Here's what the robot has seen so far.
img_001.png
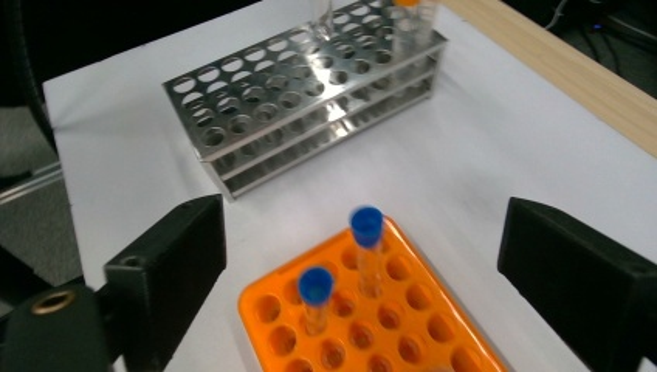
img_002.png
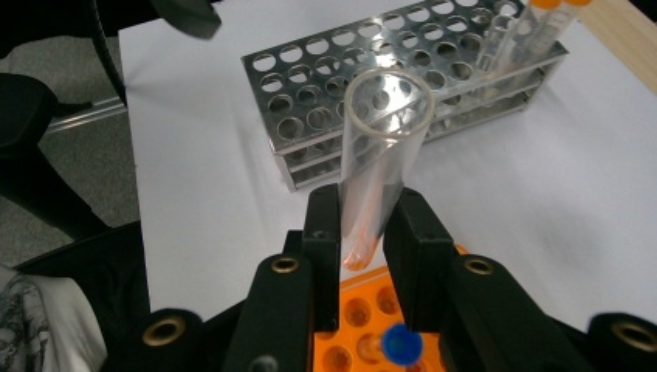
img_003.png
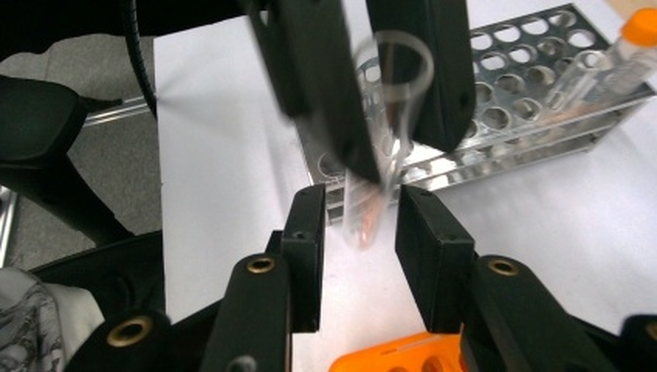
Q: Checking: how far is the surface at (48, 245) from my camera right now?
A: 104.9 centimeters
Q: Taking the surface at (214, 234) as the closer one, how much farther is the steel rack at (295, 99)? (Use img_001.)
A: 19.6 centimeters
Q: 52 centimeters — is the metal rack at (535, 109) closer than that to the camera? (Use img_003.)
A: yep
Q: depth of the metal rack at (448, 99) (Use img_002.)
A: 28.3 centimeters
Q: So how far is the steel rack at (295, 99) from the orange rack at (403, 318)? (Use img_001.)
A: 19.0 centimeters
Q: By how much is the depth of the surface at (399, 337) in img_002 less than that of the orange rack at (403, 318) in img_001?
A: 7.6 centimeters
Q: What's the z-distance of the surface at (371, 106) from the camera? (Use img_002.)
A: 7.0 centimeters
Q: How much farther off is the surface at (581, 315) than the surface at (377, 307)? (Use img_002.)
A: 3.3 centimeters
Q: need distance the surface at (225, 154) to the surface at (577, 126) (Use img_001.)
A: 34.2 centimeters
